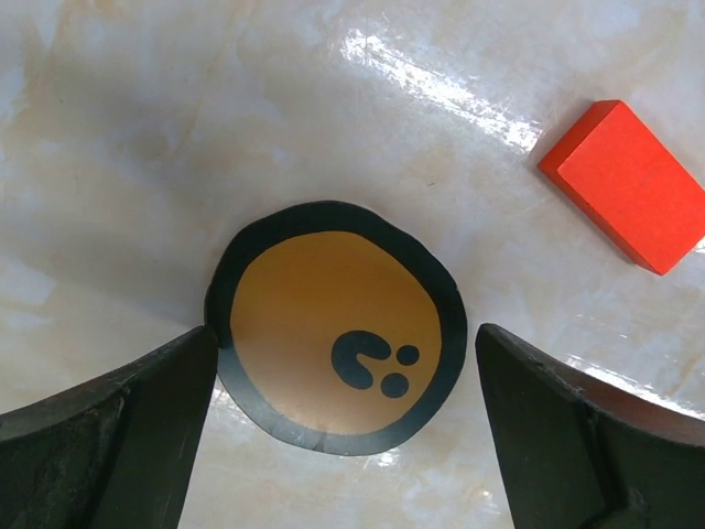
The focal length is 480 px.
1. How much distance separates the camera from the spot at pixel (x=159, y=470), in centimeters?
approximately 10.4 cm
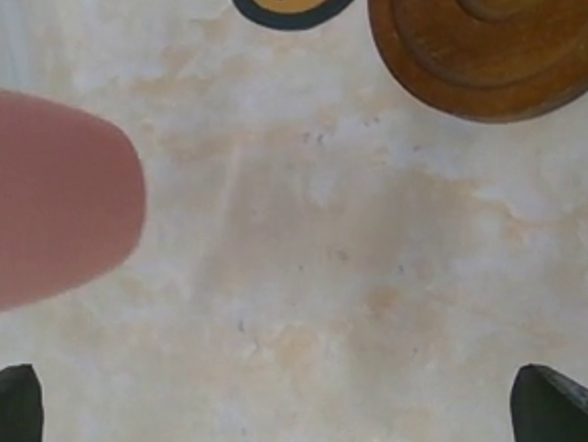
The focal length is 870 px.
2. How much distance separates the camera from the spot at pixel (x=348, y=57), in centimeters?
approximately 36.0 cm
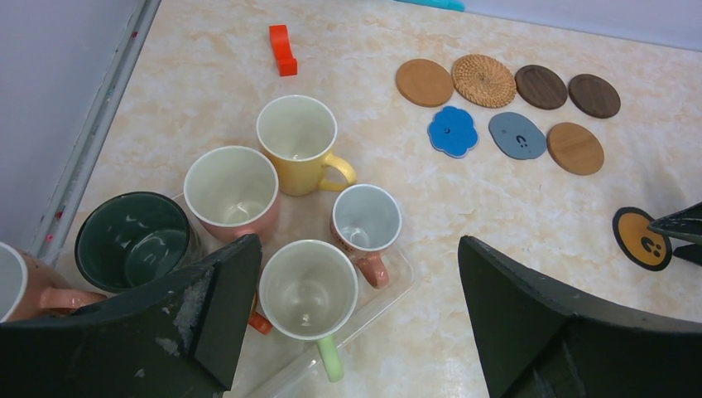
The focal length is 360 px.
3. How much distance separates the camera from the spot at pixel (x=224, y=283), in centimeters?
approximately 10.9 cm
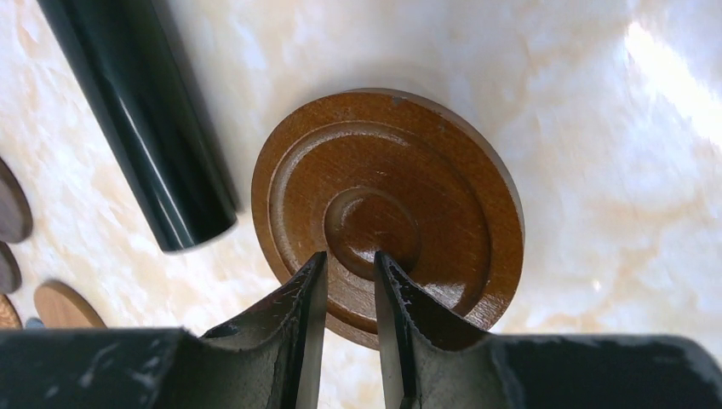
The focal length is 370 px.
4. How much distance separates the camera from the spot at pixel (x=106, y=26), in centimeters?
approximately 13.1 cm
